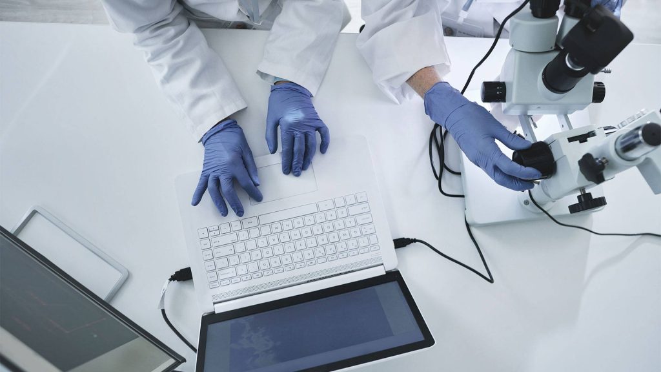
Looking at this photo, is the laptop hinge or the point at x=387, y=101 farther from where the picture was taken?
The point at x=387, y=101.
Are the camera and the lab coat cuff at x=289, y=75 separated by more than 57 centimetres? Reply YES or NO.
YES.
Can you tell how far the blue nitrile glove at x=478, y=135 is from the camera?
71.7 centimetres.
how far away is the keyboard key at x=287, y=214 from the camera in this shot
71.9 centimetres.
how far away is the laptop keyboard from the camera in this shot
71.3 centimetres.
Guess how far the point at x=32, y=126 is from the lens.
74.3 centimetres.
Let me know the depth of the point at x=466, y=258.
75.9 centimetres.
